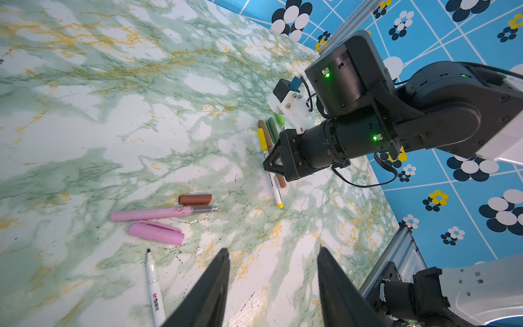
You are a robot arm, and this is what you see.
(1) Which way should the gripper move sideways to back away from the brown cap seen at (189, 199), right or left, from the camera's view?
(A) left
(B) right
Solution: B
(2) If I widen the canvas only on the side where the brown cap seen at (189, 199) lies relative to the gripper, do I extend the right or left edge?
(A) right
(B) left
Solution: B
